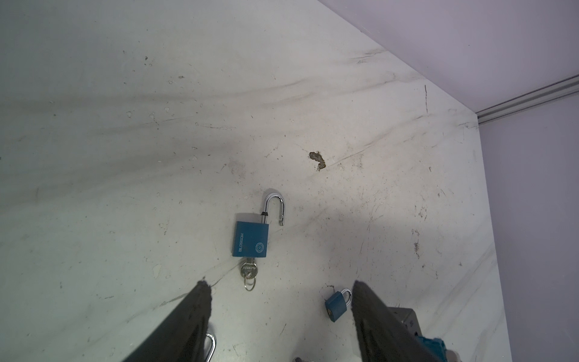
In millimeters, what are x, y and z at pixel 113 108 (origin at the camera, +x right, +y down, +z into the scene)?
(-163, -63, 195)

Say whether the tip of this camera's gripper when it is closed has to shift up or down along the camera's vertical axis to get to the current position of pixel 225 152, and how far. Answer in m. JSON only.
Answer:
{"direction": "up", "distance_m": 0.079}

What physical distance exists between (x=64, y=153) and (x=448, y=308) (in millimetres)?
605

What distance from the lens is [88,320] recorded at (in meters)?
0.16

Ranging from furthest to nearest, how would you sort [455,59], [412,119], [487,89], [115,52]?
[487,89], [455,59], [412,119], [115,52]

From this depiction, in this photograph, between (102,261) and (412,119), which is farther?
(412,119)

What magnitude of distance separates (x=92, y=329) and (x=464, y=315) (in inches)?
23.45

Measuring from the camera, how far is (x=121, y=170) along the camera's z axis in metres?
0.19

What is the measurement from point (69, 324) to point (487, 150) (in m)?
0.92

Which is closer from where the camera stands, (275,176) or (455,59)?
(275,176)

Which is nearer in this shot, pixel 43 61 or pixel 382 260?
pixel 43 61

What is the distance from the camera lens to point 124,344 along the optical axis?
0.17 meters

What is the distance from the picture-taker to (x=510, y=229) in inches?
21.45

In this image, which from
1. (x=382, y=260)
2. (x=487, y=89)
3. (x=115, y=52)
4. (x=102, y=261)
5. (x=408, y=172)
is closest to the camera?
(x=102, y=261)

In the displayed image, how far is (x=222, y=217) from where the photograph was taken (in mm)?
225

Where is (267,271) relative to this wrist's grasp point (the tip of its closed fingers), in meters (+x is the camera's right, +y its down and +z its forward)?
(-0.019, 0.051, 0.144)

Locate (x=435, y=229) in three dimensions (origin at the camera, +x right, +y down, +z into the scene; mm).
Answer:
(310, 97, 415)

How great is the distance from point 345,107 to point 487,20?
0.34m

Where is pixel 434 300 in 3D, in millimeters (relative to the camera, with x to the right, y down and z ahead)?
(277, 209, 374)

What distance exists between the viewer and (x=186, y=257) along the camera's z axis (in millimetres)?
202

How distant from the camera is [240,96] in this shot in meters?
0.26

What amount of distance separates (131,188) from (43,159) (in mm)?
64

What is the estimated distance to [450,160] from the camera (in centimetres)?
49.2

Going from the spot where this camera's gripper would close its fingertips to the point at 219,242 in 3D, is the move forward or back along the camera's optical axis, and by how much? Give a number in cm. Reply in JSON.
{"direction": "forward", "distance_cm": 12.5}

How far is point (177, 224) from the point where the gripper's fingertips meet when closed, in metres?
0.15

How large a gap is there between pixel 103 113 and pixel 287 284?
25.4 centimetres

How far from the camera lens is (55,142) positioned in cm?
17.2
